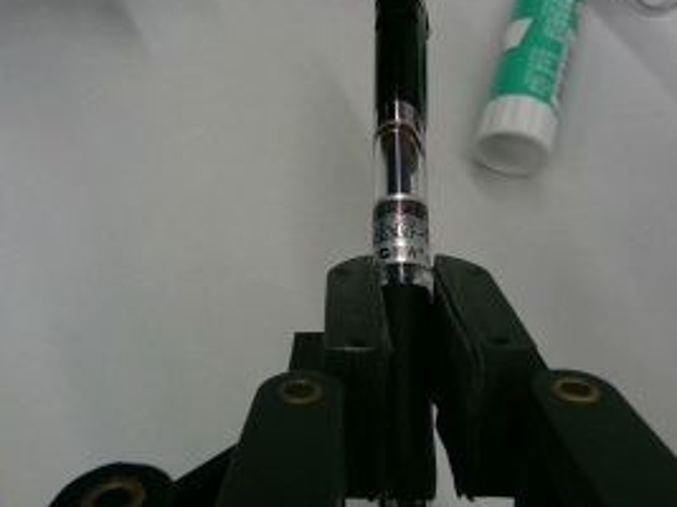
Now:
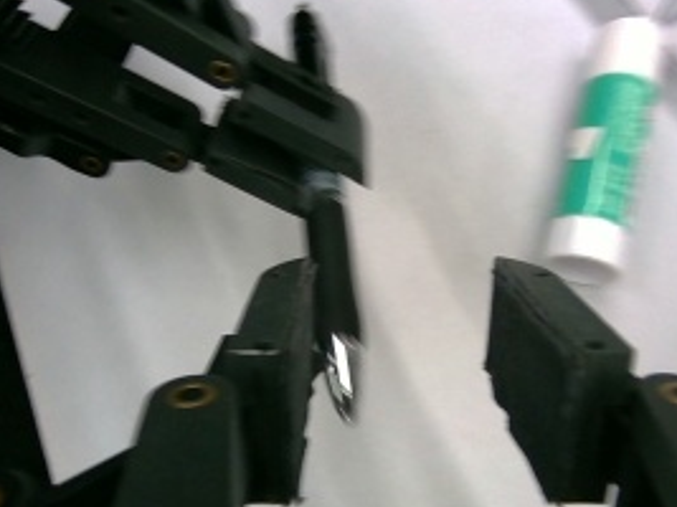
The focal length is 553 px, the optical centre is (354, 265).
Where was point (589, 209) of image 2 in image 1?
[521, 88]
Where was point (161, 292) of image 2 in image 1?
[94, 188]
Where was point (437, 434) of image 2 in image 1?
hidden
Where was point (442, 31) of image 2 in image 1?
out of view
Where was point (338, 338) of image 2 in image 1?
moved
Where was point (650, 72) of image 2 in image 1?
out of view
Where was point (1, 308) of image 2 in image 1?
out of view
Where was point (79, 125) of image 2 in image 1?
moved
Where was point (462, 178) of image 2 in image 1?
hidden
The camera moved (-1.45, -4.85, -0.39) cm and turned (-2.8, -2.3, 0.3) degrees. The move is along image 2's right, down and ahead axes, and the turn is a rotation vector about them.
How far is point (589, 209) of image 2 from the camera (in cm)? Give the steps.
In image 1: (521, 88)
Lens distortion: small
Without the rotation = (521, 88) rotated by (2.8, 2.3, -0.3) degrees = (548, 54)
Disparity in y = 54 − 209 = -155 px
Pixels from centre = 54 − 265 = -211 px
Depth = (focal length × move down − pixels from centre × move ahead) ÷ disparity = (553 × (-4.85) − (-211) × (-0.39)) ÷ (-155) = (-2682.05 − 82.29) ÷ (-155) = -2764.34 ÷ (-155) = 17.8 cm
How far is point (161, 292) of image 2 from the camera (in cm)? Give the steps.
In image 1: (94, 188)
Lens distortion: small
Without the rotation = (94, 188) rotated by (2.8, 2.3, -0.3) degrees = (118, 163)
Disparity in y = 163 − 292 = -129 px
Pixels from centre = 163 − 265 = -102 px
Depth = (focal length × move down − pixels from centre × move ahead) ÷ disparity = (553 × (-4.85) − (-102) × (-0.39)) ÷ (-129) = (-2682.05 − 39.78) ÷ (-129) = -2721.83 ÷ (-129) = 21.1 cm
